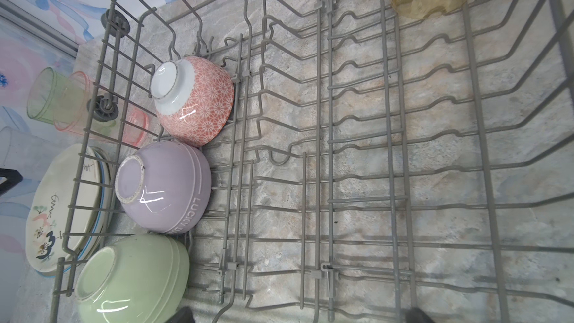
Scanning the photo from its right edge to its left, does the centre come after or before the lilac bowl seen at <163, 177>?
(a) before (b) after
(a) before
If the pink bowl seen at <190, 86> gets towed away from the middle of the image, which side goes last, left or right?
(a) left (b) right
(b) right
